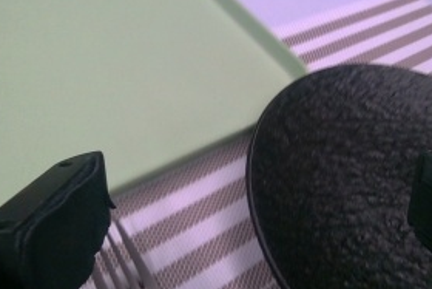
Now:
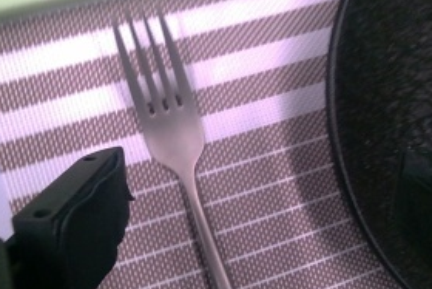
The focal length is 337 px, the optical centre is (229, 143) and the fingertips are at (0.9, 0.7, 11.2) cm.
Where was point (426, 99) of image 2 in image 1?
[340, 224]
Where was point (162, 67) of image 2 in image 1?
[123, 261]
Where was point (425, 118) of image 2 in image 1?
[346, 237]
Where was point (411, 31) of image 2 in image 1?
[306, 180]
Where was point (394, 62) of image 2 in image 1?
[303, 204]
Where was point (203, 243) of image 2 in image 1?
out of view
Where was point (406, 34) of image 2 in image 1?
[303, 183]
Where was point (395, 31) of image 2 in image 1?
[294, 183]
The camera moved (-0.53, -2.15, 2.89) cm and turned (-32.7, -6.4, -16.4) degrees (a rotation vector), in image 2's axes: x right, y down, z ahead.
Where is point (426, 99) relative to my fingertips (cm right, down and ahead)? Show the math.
Match in image 1: (340, 224)
Lens distortion: small
With the camera's turn undone = (340, 224) rotated by (32.7, 6.4, 16.4) degrees = (384, 64)
Parallax in x = 384 - 426 = -42 px
Pixels from centre = 384 - 229 = 155 px
Depth = (focal length * move right - pixels from centre * move ahead) / parallax = (337 * (-0.53) - 155 * 2.89) / (-42) = (-178.61 - 447.95) / (-42) = -626.56 / (-42) = 14.9 cm
Right of the camera = (x - centre x) * depth / focal length = (426 - 229) * 14.9 / 337 = 8.7 cm
Down from the camera = (y - centre y) * depth / focal length = (99 - 143) * 14.9 / 337 = -1.9 cm
Offset = (right, down, depth) - fingertips = (8.7, -1.9, 14.9) - (0.9, 0.7, 11.2) = (7.8, -2.6, 3.7) cm
Between the fingers? no
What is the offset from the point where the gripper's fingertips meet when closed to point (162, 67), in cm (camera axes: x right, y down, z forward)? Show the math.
Match in image 1: (123, 261)
Lens distortion: small
With the camera's turn undone = (123, 261) rotated by (32.7, 6.4, 16.4) degrees = (164, 36)
Parallax in y = 36 - 67 = -31 px
Pixels from centre = 36 - 143 = -107 px
Depth = (focal length * move down - pixels from centre * move ahead) / parallax = (337 * (-2.15) - (-107) * 2.89) / (-31) = (-724.55 - (-309.23)) / (-31) = -415.32 / (-31) = 13.4 cm
Right of the camera = (x - centre x) * depth / focal length = (162 - 229) * 13.4 / 337 = -2.7 cm
Down from the camera = (y - centre y) * depth / focal length = (67 - 143) * 13.4 / 337 = -3.0 cm
Offset = (right, down, depth) - fingertips = (-2.7, -3.0, 13.4) - (0.9, 0.7, 11.2) = (-3.6, -3.7, 2.2) cm
Between the fingers? no
